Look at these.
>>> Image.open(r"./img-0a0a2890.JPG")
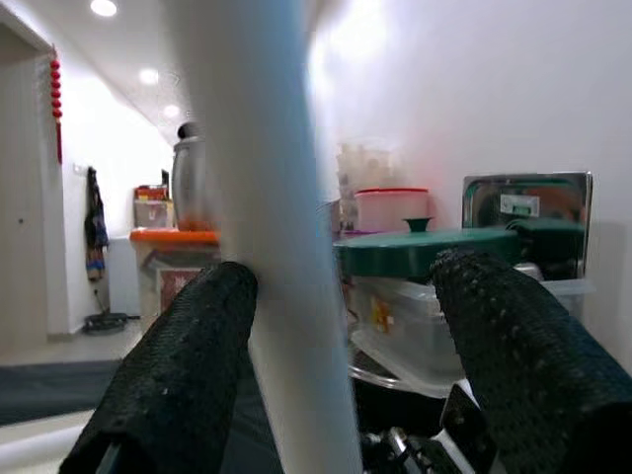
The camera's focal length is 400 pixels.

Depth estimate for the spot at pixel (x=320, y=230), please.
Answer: Approx. 10.1 cm
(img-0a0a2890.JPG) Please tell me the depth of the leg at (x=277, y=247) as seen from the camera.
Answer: Approx. 9.7 cm
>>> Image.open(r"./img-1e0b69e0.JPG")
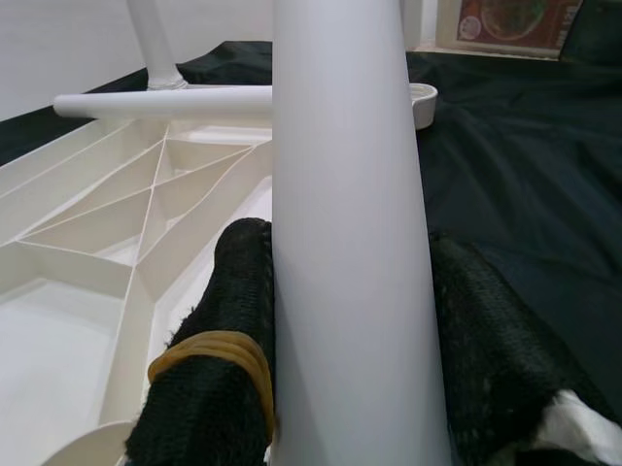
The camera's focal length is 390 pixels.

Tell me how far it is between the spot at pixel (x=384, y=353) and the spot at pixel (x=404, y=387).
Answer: Approx. 0.7 cm
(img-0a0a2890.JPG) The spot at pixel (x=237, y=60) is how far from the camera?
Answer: Approx. 8.1 cm
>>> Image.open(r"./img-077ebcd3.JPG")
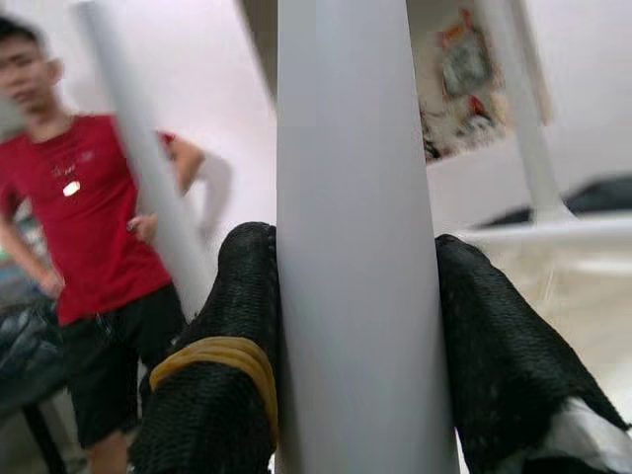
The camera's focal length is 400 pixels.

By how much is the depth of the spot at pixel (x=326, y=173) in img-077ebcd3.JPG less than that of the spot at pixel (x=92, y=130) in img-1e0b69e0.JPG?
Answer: 34.0 cm
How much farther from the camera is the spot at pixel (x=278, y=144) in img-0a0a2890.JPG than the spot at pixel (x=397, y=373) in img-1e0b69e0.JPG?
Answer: 2.2 cm
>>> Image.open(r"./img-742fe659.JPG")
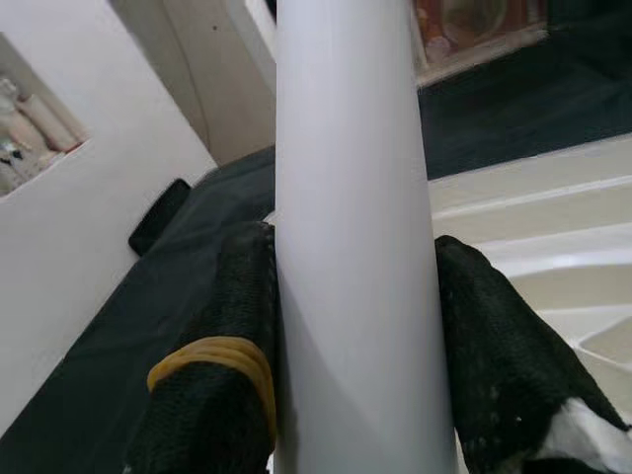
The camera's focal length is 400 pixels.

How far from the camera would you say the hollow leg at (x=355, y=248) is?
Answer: Approx. 7.4 cm
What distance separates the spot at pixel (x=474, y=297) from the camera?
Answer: Approx. 6.8 cm
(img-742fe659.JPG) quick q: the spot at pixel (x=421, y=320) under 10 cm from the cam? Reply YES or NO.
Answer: YES
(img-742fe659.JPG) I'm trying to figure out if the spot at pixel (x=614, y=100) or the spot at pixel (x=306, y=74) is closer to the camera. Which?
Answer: The spot at pixel (x=306, y=74)
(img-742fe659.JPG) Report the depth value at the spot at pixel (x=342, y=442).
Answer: Approx. 6.6 cm
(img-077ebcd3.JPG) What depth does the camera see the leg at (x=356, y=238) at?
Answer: Approx. 7.4 cm
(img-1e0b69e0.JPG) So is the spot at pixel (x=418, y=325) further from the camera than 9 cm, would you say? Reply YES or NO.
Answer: NO
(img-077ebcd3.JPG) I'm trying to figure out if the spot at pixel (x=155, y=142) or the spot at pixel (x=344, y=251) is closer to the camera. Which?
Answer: The spot at pixel (x=344, y=251)
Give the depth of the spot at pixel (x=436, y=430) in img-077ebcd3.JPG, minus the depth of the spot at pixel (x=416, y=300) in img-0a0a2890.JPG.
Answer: -57.0 cm
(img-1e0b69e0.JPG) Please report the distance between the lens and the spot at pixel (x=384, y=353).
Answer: Approx. 6.7 cm
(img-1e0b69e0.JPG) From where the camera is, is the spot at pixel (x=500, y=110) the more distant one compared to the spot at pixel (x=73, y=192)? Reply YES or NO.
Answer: YES
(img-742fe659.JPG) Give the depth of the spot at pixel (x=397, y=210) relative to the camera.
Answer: Approx. 7.7 cm
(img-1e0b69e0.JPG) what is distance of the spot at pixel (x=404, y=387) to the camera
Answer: Approx. 6.7 cm
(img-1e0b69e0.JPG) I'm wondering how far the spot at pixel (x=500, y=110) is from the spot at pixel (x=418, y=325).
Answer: Approx. 47.6 cm
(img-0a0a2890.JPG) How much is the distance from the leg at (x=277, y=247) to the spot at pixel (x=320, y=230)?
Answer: Approx. 1.1 cm
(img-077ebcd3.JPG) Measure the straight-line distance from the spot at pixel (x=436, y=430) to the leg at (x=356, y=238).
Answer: Approx. 3.7 cm
